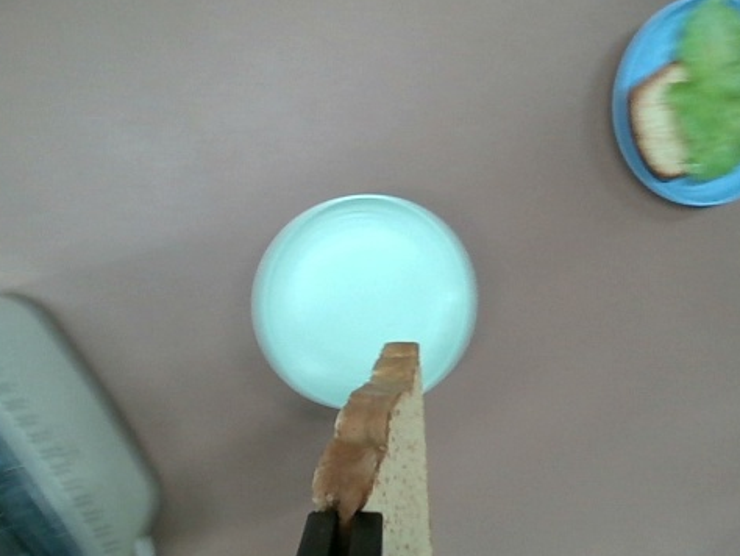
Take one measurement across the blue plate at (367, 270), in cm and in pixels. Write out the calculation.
Physical span: about 20.7 cm
Opposite edges: (254, 319), (473, 275)
Apparent span = sqrt((473 - 254)^2 + (319 - 275)^2) = 223 px
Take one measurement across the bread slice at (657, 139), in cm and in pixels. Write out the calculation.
Physical span: about 10.0 cm
Opposite edges: (657, 71), (657, 177)
Apparent span = 177 - 71 = 106 px
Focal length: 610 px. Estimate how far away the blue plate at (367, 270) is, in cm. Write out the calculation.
Distance from the camera = focal length * physical span / apparent span = 610 * 20.7 / 223 = 56.6 cm
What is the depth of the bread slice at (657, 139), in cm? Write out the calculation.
Distance from the camera = focal length * physical span / apparent span = 610 * 10.0 / 106 = 57.5 cm
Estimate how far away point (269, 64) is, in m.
0.528
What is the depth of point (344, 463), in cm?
15.6
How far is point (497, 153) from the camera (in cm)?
57.8
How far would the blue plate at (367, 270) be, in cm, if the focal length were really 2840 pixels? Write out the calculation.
Distance from the camera = focal length * physical span / apparent span = 2840 * 20.7 / 223 = 263.6 cm
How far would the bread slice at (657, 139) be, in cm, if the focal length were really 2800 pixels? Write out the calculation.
Distance from the camera = focal length * physical span / apparent span = 2800 * 10.0 / 106 = 264.2 cm
